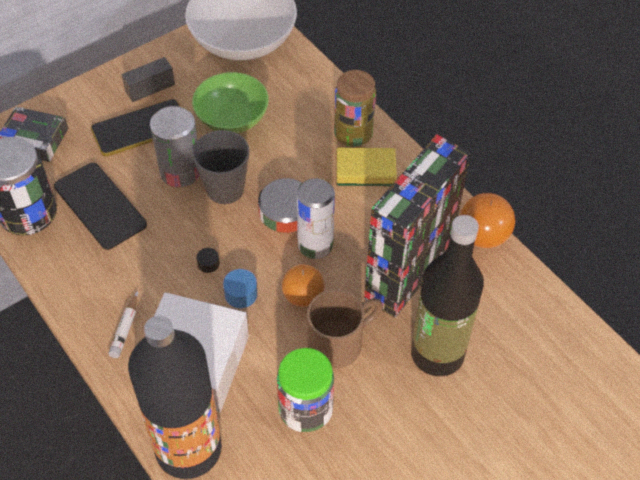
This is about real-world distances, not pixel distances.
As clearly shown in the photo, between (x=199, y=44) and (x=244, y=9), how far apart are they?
0.357 ft

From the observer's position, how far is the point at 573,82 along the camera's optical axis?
8.517 ft

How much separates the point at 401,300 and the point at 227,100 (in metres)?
0.490

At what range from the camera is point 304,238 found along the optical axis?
56.31 inches

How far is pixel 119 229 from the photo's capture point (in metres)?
1.488

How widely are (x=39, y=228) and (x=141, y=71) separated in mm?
328

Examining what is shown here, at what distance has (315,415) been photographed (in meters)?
1.265

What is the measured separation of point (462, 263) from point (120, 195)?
23.79 inches

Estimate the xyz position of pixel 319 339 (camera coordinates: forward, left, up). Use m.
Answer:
(1.311, 0.001, -0.133)

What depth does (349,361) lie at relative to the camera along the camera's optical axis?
1.359 meters

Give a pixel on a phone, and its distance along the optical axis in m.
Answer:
(127, 129), 1.604 m

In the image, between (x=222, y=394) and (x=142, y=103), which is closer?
(x=222, y=394)

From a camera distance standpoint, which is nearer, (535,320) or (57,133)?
(535,320)

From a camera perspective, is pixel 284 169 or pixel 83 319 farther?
pixel 284 169

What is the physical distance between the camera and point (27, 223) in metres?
1.462

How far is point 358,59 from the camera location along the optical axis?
2.640 m

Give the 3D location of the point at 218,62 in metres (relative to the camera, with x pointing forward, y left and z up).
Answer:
(1.706, 0.176, 0.308)

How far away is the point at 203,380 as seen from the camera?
1104 mm
